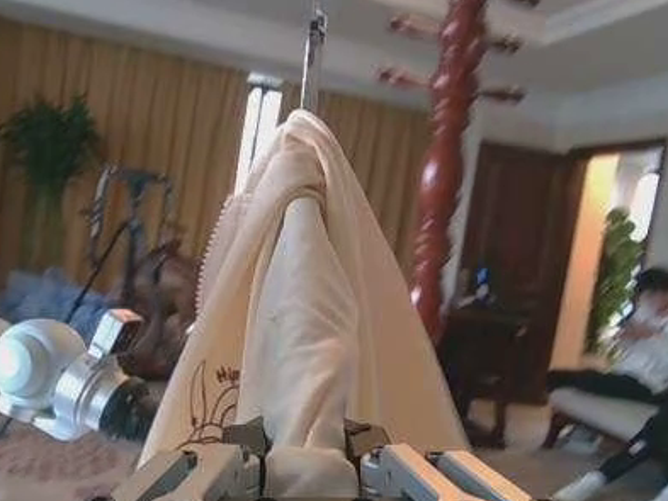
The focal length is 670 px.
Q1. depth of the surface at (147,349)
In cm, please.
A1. 395.0 centimeters.

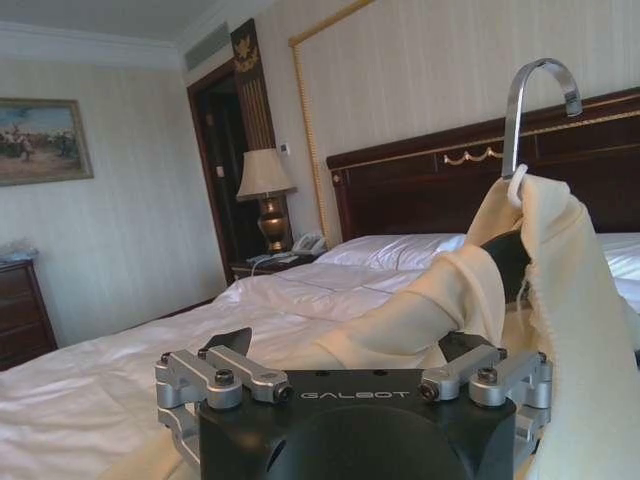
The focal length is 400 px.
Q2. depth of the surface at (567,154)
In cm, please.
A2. 160.4 centimeters.

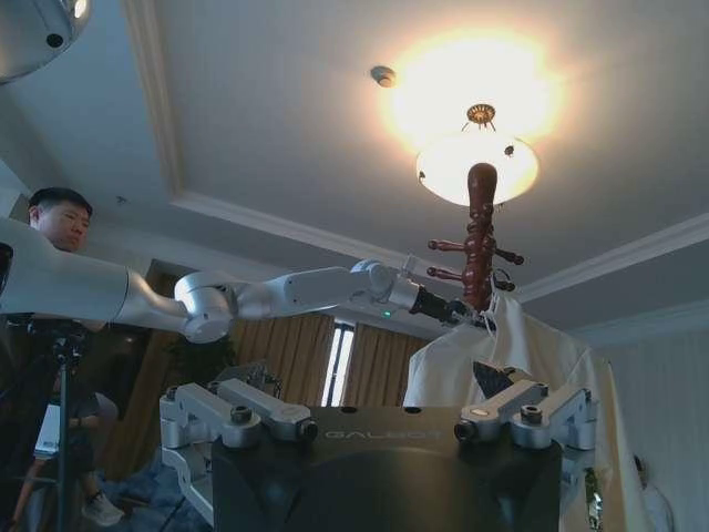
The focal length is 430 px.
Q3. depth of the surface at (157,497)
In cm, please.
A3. 335.3 centimeters.

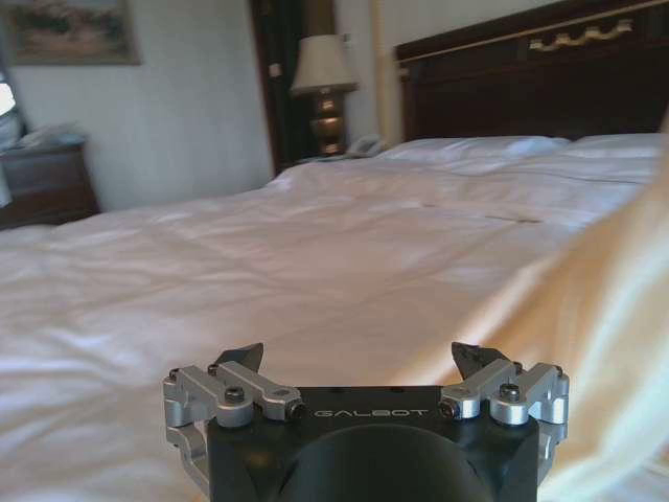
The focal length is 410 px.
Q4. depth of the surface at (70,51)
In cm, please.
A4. 284.5 centimeters.

